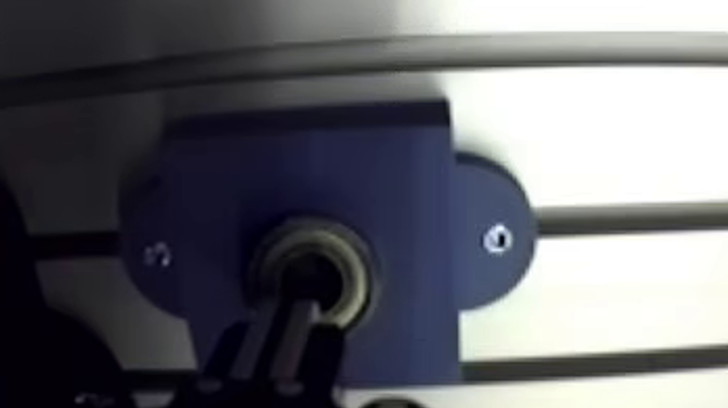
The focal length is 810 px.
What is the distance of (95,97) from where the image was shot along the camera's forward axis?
220mm

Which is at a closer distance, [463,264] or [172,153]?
[172,153]

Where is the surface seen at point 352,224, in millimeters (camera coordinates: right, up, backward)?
(-3, -5, -201)

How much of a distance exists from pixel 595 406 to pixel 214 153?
146mm

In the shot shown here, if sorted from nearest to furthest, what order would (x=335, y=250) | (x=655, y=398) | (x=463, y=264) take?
1. (x=335, y=250)
2. (x=463, y=264)
3. (x=655, y=398)

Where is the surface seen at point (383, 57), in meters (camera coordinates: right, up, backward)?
(0.005, 0.040, -0.216)

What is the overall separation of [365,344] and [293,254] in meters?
0.03

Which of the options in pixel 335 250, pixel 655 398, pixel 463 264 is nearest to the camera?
pixel 335 250

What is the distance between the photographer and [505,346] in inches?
9.48

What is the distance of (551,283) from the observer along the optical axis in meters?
0.23

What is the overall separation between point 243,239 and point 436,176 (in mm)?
52

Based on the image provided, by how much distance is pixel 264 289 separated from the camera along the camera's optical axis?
0.653 ft

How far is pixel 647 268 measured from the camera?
8.99 inches

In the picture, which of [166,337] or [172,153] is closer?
[172,153]

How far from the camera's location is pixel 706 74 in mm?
205

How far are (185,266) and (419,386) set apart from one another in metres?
0.07

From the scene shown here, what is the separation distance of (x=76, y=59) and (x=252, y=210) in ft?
0.23

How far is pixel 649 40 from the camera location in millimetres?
209

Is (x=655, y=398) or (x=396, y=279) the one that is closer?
(x=396, y=279)

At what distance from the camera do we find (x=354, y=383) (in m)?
0.22

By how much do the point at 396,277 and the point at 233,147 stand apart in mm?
53

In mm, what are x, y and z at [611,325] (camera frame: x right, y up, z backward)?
(76, -37, -236)

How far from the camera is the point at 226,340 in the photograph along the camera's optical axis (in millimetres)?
163
